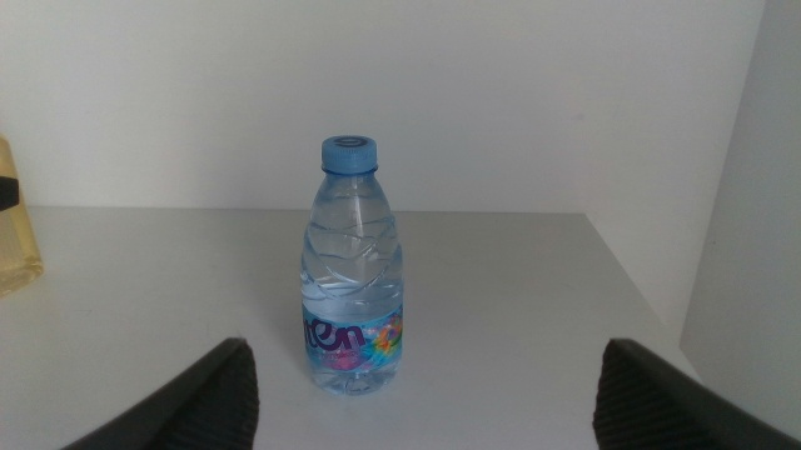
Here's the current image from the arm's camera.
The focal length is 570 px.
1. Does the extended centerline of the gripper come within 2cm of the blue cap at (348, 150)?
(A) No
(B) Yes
A
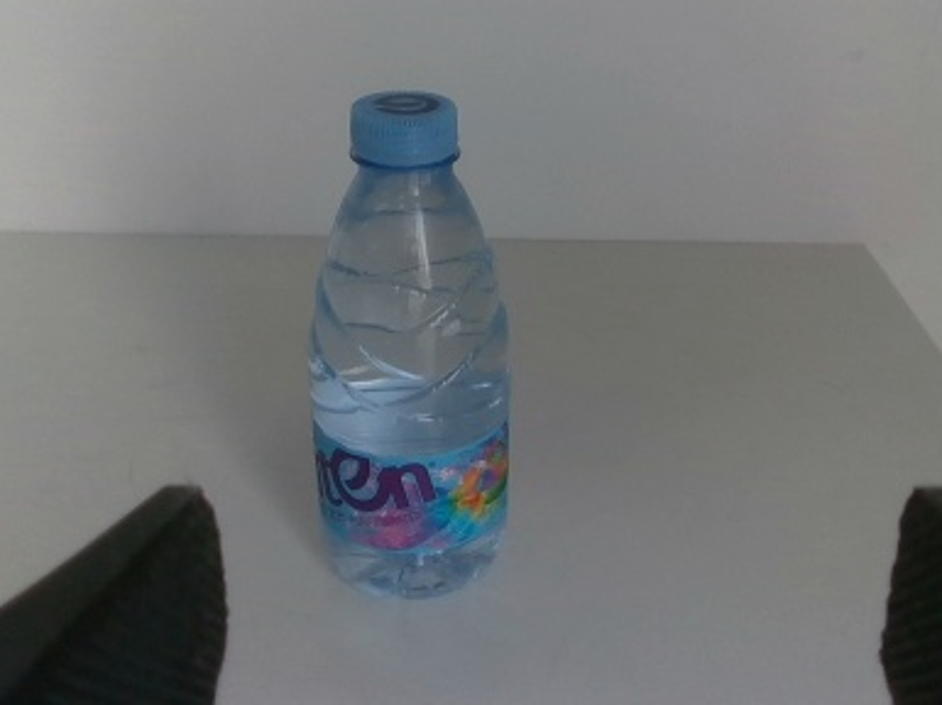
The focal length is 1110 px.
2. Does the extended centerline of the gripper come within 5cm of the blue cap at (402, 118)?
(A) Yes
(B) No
A
